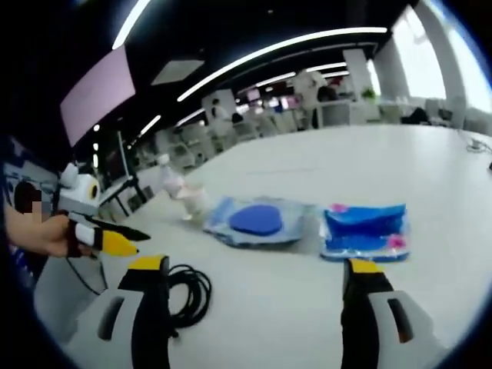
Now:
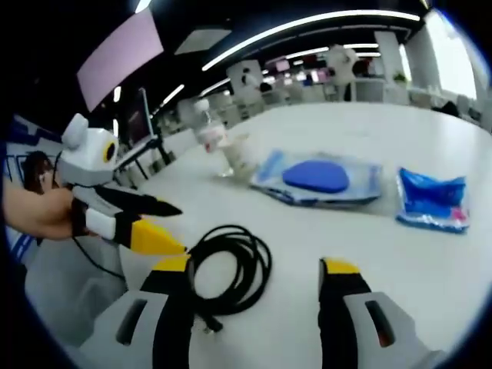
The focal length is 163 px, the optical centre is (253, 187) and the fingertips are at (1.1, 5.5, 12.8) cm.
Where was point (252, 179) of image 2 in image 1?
[205, 224]
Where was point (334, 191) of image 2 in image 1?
[267, 233]
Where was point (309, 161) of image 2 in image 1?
[252, 206]
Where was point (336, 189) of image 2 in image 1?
[268, 232]
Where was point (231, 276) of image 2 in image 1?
[185, 298]
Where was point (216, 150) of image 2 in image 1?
[177, 199]
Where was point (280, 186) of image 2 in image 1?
[226, 231]
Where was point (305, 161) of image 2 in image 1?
[249, 206]
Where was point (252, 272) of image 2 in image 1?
[199, 295]
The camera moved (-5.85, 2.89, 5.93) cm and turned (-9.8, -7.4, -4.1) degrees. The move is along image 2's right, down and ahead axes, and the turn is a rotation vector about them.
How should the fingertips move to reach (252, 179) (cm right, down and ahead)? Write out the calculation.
Match in image 1: (205, 224)
Lens distortion: too large to triangulate
Depth ~ 28.6 cm
Right of the camera = (x - centre x) * depth / focal length = (252 - 253) * 28.6 / 163 = -0.2 cm
Down from the camera = (y - centre y) * depth / focal length = (179 - 187) * 28.6 / 163 = -1.4 cm
From the fingertips = (right, down, depth) - fingertips = (-0.2, -1.4, 28.6) - (1.1, 5.5, 12.8) = (-1.3, -6.9, 15.8) cm
If I closed now, would that point be between the fingertips? no
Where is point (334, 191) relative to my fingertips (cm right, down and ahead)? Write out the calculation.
Match in image 1: (267, 233)
Lens distortion: too large to triangulate
Depth ~ 20.5 cm
Right of the camera ~ 11.1 cm
Down from the camera ~ 0.5 cm
From the fingertips = (right, down, depth) - fingertips = (11.1, 0.5, 20.5) - (1.1, 5.5, 12.8) = (10.0, -5.0, 7.7) cm
If I closed now, would that point be between the fingertips? no
